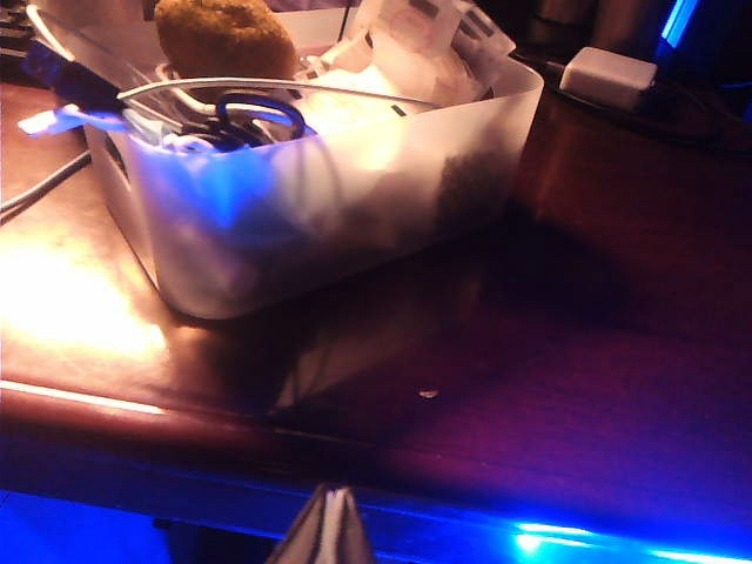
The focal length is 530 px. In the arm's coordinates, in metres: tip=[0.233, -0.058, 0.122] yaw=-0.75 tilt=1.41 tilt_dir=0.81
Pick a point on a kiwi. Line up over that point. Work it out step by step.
Kiwi: pixel (226, 35)
Spot straight below the gripper: below the picture
Error right in the picture ~ -0.072 m
Error up in the picture ~ 0.220 m
Picture right, in the arm's axes = (cos(yaw), sin(yaw)) = (cos(-0.75), sin(-0.75)) = (0.732, -0.682)
Picture up, in the arm's axes = (-sin(yaw), cos(yaw)) = (0.682, 0.732)
Move = error right * picture right + error up * picture up = -0.072 * (0.732, -0.682) + 0.220 * (0.682, 0.732) = (0.097, 0.210) m
Target = tip + move = (0.233, -0.058) + (0.097, 0.210) = (0.330, 0.152) m
Distance to move = sqrt(0.097**2 + 0.210**2) = 0.231 m
Lined up already (within 0.02 m)? 0.231 >= 0.02, so no
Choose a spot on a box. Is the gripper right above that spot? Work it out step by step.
Box: pixel (353, 199)
Spot straight below the gripper: below the picture
Error right in the picture ~ -0.006 m
Error up in the picture ~ 0.165 m
Picture right, in the arm's axes = (cos(yaw), sin(yaw)) = (cos(-0.75), sin(-0.75)) = (0.732, -0.682)
Picture up, in the arm's axes = (-sin(yaw), cos(yaw)) = (0.682, 0.732)
Move = error right * picture right + error up * picture up = -0.006 * (0.732, -0.682) + 0.165 * (0.682, 0.732) = (0.108, 0.125) m
Target = tip + move = (0.233, -0.058) + (0.108, 0.125) = (0.341, 0.067) m
Distance to move = sqrt(0.108**2 + 0.125**2) = 0.165 m
Lined up (within 0.02 m)? 0.165 >= 0.02, so no
